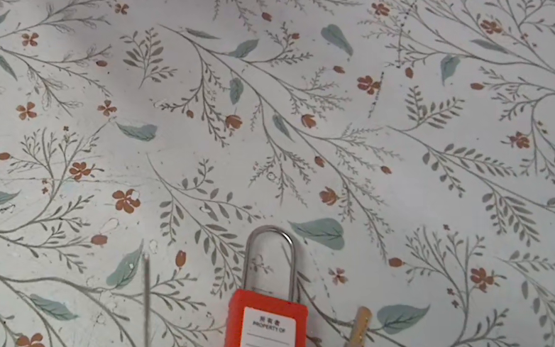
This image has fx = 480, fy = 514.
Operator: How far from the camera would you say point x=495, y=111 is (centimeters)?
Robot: about 40.2 cm
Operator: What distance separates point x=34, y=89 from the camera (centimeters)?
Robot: about 30.1 cm
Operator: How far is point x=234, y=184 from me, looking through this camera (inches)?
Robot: about 12.2 in
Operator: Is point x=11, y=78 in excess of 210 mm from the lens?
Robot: yes
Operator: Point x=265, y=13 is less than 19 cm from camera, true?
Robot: no
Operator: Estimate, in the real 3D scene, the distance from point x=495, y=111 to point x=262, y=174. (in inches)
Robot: about 7.4 in
